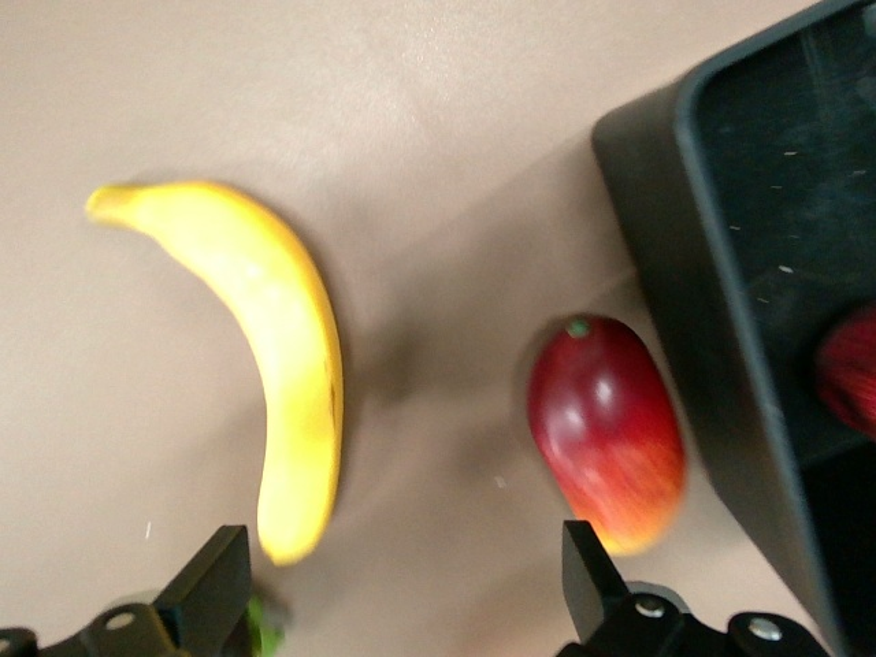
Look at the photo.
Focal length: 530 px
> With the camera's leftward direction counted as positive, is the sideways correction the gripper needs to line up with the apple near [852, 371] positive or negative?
Negative.
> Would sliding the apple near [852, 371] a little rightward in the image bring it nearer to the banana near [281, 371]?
No.
